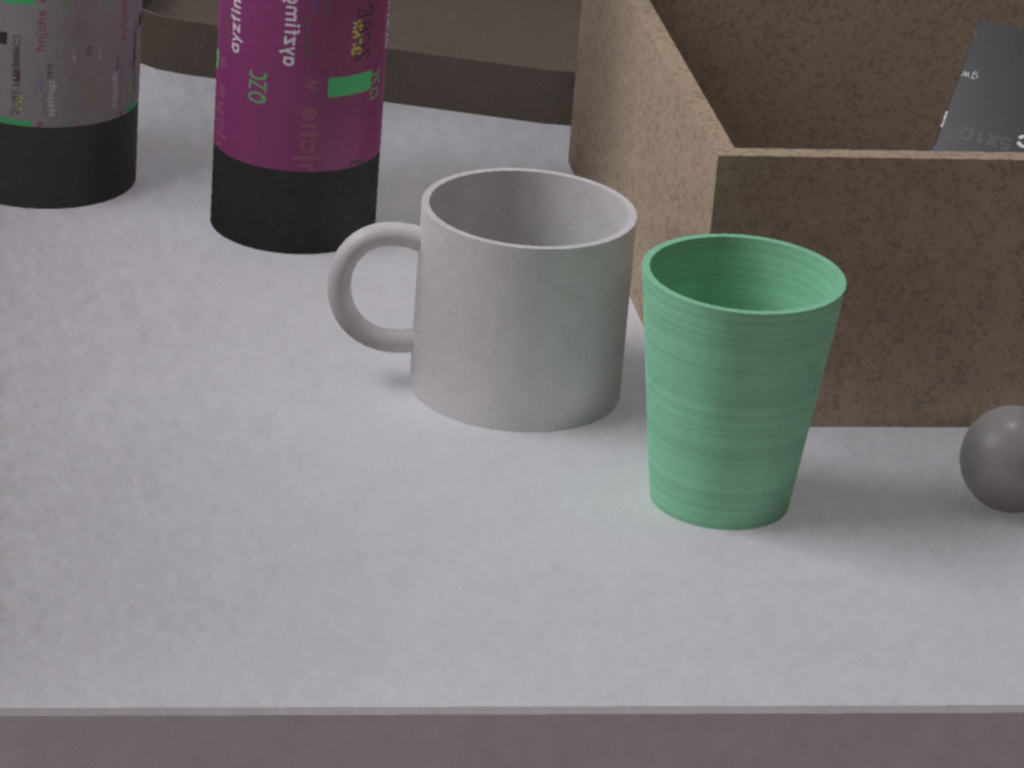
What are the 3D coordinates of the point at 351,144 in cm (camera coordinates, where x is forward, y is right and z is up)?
(160.9, -7.2, 10.7)

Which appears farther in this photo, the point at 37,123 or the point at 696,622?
the point at 37,123

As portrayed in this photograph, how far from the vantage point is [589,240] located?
4.964ft

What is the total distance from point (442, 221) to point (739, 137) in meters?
0.334

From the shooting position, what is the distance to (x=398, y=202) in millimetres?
1687

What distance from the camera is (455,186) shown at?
1500 millimetres

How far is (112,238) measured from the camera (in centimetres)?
162.1

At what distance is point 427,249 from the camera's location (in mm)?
1462

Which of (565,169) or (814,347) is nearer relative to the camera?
(814,347)

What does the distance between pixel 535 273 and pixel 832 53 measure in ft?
1.166

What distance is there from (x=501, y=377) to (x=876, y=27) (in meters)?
0.375

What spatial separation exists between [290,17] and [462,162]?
0.623 feet

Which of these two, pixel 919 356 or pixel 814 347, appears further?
pixel 919 356

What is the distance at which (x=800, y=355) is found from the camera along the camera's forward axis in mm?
1367

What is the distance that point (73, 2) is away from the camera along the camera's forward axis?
1.609 meters

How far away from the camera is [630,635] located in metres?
1.316

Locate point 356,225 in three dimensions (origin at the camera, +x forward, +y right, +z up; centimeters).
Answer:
(163.0, -7.0, 7.2)
